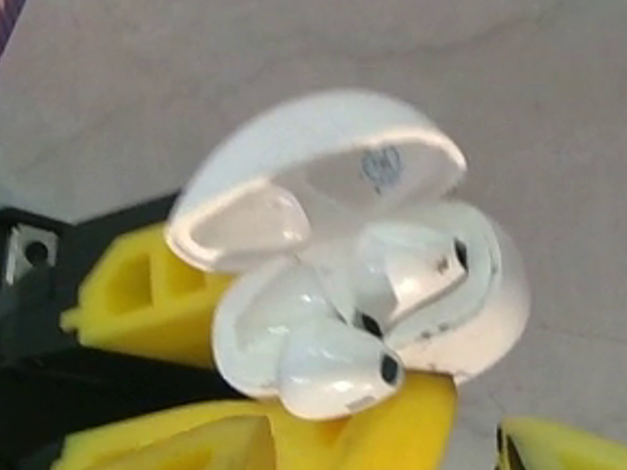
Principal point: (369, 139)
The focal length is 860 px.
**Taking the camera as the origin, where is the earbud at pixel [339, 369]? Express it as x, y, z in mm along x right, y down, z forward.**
(-4, 30, 112)

